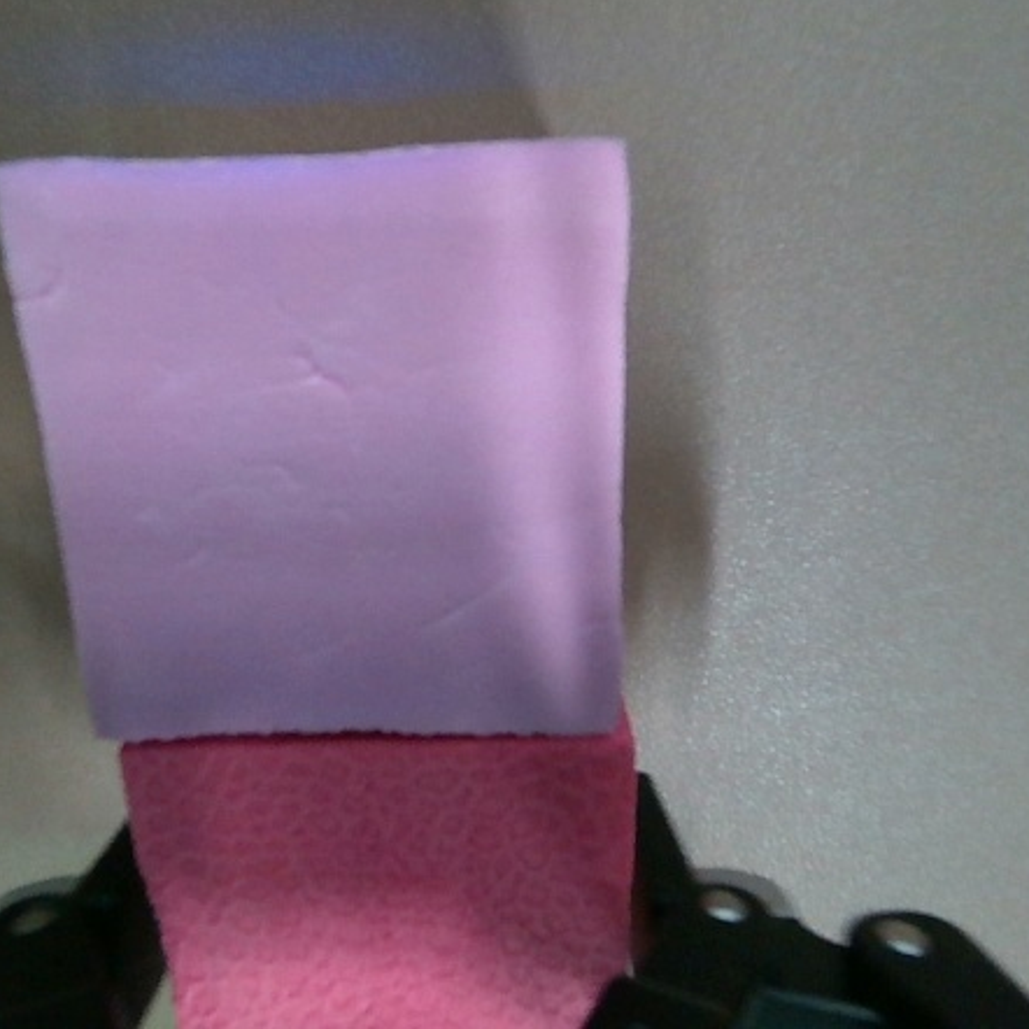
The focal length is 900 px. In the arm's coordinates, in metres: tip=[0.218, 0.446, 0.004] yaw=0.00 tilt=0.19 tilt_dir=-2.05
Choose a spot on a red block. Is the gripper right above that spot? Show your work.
Red block: pixel (389, 890)
Where the gripper would land: (410, 774)
Gap right in the image ≈ 0.006 m, after correcting for the viewing angle (in raw pixels, the point is left of the landing spot)
Gap up in the image ≈ 0.027 m, after correcting for the viewing angle (in raw pixels, the point is below the landing spot)
Image right, in the arm's axes = (cos(yaw), sin(yaw)) = (cos(0.00), sin(0.00)) = (1.000, 0.000)
Image up, in the arm's axes = (-sin(yaw), cos(yaw)) = (0.000, 1.000)
Move = gap right * image right + gap up * image up = 0.006 * (1.000, 0.000) + 0.027 * (0.000, 1.000) = (0.006, 0.027) m
New position = tip + move = (0.218, 0.446) + (0.006, 0.027) = (0.224, 0.473) m
Length of the move = sqrt(0.006^2 + 0.027^2) = 0.028 m
Lined up (within 0.02 m)? 0.028 >= 0.02, so no
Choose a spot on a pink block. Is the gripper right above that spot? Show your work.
Pink block: pixel (334, 436)
Where the gripper would land: (410, 774)
Gap right in the image ≈ 0.002 m
Gap up in the image ≈ 0.082 m
Image right, in the arm's axes = (cos(yaw), sin(yaw)) = (cos(0.00), sin(0.00)) = (1.000, 0.000)
Image up, in the arm's axes = (-sin(yaw), cos(yaw)) = (0.000, 1.000)
Move = gap right * image right + gap up * image up = 0.002 * (1.000, 0.000) + 0.082 * (0.000, 1.000) = (0.002, 0.082) m
New position = tip + move = (0.218, 0.446) + (0.002, 0.082) = (0.220, 0.528) m
Length of the move = sqrt(0.002^2 + 0.082^2) = 0.082 m
Lined up (within 0.02 m)? 0.082 >= 0.02, so no
